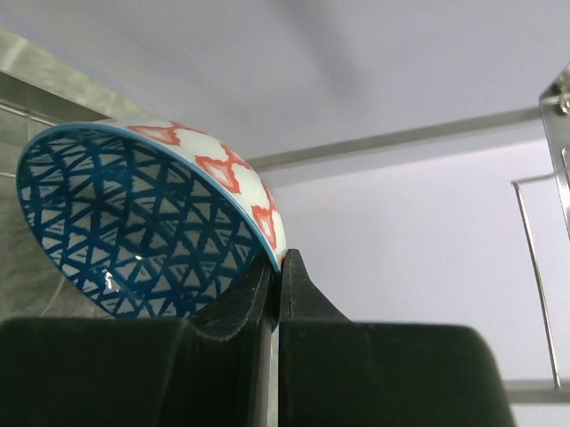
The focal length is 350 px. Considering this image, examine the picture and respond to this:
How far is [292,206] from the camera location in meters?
0.703

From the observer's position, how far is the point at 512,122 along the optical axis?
0.830 ft

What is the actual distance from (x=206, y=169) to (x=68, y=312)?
205mm

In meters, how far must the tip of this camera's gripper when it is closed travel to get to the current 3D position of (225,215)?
0.037

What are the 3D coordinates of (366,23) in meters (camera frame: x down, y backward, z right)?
(-0.150, -0.277, 0.059)

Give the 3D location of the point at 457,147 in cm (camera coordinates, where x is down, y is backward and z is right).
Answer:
(-10.8, -58.6, 27.7)

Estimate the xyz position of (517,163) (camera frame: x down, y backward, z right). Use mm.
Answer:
(-83, -594, 387)

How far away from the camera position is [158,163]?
6.25 inches

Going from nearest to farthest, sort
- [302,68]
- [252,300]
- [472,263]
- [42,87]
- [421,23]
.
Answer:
1. [252,300]
2. [42,87]
3. [421,23]
4. [302,68]
5. [472,263]

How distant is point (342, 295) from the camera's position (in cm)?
64.8

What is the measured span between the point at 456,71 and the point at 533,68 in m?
0.080

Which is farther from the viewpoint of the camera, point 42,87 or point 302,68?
point 302,68

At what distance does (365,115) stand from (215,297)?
0.338m

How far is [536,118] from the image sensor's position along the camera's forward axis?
249 mm

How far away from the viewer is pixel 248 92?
0.363 metres

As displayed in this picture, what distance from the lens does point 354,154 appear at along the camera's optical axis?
0.964ft

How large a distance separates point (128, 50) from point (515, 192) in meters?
0.602

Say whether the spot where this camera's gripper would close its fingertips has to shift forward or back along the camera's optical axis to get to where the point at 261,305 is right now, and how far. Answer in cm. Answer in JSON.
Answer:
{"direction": "back", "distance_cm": 6.5}

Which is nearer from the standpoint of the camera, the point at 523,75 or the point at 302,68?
the point at 302,68

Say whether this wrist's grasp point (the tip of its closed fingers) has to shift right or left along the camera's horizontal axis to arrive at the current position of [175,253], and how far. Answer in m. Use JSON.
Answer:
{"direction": "left", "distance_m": 0.055}

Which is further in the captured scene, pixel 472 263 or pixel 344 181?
pixel 344 181

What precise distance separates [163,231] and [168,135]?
7.6 centimetres

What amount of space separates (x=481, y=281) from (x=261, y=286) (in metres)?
0.594

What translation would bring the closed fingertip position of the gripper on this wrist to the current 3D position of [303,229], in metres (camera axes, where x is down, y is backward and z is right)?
(0.018, -0.540, 0.027)

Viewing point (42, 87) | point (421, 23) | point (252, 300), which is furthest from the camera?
point (421, 23)

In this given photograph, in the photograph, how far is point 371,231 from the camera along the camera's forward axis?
0.650 metres

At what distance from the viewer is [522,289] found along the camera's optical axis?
0.565 metres
